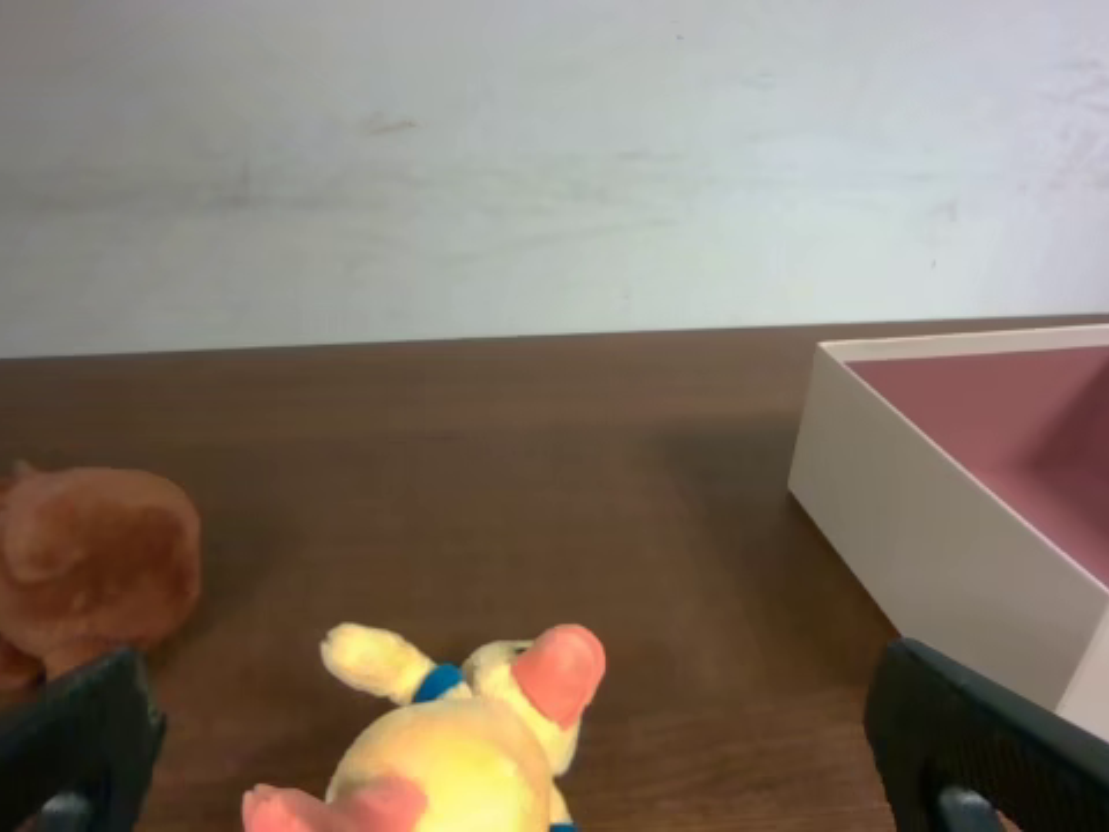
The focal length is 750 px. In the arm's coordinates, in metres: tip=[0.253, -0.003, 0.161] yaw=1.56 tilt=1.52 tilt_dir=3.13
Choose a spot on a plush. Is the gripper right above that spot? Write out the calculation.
Plush: at (72, 541)
Spot straight below the gripper: below the picture
Offset right in the picture ~ -0.174 m
Offset up in the picture ~ 0.161 m
Picture right, in the arm's axes = (cos(yaw), sin(yaw)) = (cos(1.56), sin(1.56)) = (0.011, 1.000)
Picture up, in the arm's axes = (-sin(yaw), cos(yaw)) = (-1.000, 0.011)
Move = offset right * picture right + offset up * picture up = -0.174 * (0.011, 1.000) + 0.161 * (-1.000, 0.011) = (-0.163, -0.172) m
New position = tip + move = (0.253, -0.003) + (-0.163, -0.172) = (0.090, -0.175) m
Distance to move = sqrt((-0.163)**2 + (-0.172)**2) = 0.237 m
Lined up (within 0.02 m)? 0.237 >= 0.02, so no
